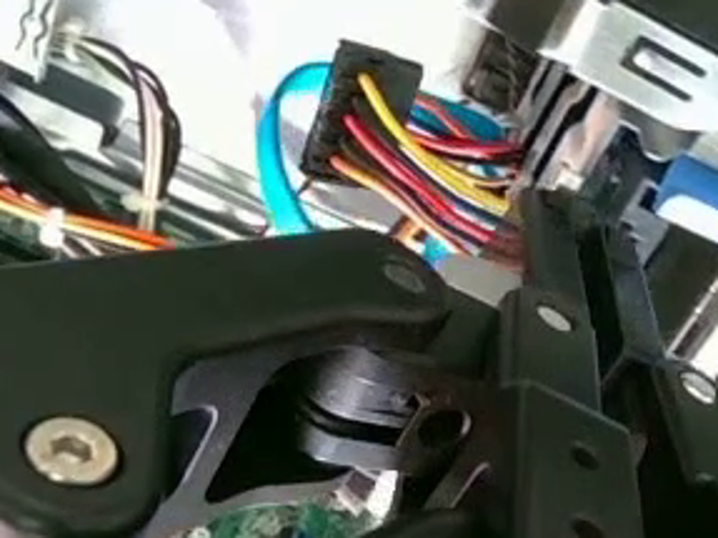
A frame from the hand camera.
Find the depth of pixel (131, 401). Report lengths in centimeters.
It's about 8.0 centimeters away.
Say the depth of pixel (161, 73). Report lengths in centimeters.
I'd say 33.2 centimeters.
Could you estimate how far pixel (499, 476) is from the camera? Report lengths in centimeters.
It's roughly 8.8 centimeters from the lens.
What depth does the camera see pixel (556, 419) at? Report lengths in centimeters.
9.4 centimeters, roughly.
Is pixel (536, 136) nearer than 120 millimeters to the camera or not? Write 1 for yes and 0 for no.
0
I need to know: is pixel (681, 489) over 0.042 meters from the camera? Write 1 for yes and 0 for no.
1
